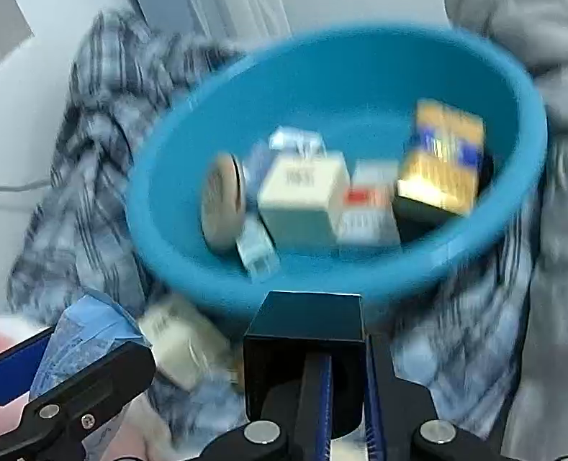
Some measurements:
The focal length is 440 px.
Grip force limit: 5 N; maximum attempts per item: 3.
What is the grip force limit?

5 N

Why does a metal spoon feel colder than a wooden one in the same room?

Metal conducts heat away from your hand faster than wood does.

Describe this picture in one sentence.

A robot gripper holds a dark, box-shaped object in front of a blue tub with several small items in it, set on rumpled patterned fabric.

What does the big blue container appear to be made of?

It looks like it is made of plastic.

Estimate depth: the spot at pixel column 350, row 331. [centimetres] Format: JSON

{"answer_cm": 11.4}

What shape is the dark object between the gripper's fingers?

Box-shaped, like a cube

